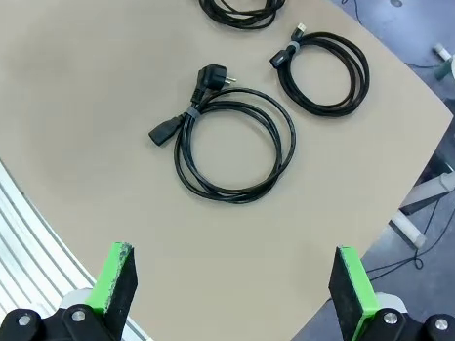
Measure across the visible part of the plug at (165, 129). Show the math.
Actual span: about 5.5 cm
Endpoints: (152, 140), (183, 116)
Span in pixels = sqrt((183 - 152)^2 + (140 - 116)^2) = 39 px
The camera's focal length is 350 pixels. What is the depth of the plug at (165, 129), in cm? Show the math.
Depth = focal length * actual span / span in pixels = 350 * 5.5 / 39 = 49.4 cm
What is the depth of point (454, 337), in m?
0.080
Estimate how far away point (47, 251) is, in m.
0.575
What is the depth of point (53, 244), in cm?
58.0
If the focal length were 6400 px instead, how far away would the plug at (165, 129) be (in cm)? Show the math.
Depth = focal length * actual span / span in pixels = 6400 * 5.5 / 39 = 902.6 cm
